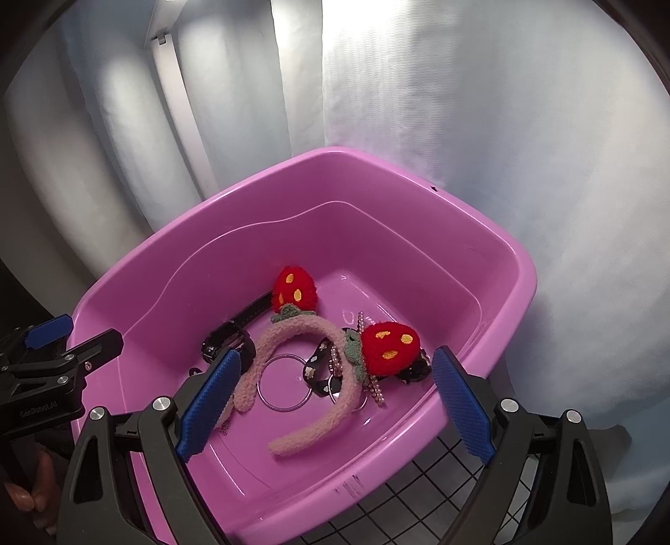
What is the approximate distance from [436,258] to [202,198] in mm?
378

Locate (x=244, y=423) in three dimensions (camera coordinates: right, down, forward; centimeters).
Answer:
(-11.2, 16.6, 26.6)

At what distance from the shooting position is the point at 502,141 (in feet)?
0.501

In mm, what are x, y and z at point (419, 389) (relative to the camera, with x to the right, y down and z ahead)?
(94, 119, 268)

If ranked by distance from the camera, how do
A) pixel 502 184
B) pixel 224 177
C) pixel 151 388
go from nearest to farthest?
pixel 502 184
pixel 151 388
pixel 224 177

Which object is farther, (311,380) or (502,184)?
(311,380)

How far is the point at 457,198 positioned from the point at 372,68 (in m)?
0.131

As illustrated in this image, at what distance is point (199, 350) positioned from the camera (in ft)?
0.985

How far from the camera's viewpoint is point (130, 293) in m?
0.198

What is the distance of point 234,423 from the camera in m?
0.266

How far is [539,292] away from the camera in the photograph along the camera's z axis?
0.179 meters

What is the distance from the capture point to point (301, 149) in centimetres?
30.9

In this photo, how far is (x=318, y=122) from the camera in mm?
278

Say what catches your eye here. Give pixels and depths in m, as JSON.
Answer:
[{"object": "fuzzy pink headband", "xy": [339, 404], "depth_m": 0.229}, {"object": "pink plastic basin", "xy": [494, 260], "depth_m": 0.170}]

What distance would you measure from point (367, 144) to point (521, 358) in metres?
0.259

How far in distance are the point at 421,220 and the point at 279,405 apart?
0.255m

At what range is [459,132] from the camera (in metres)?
0.156

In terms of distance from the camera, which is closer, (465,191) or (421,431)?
(421,431)
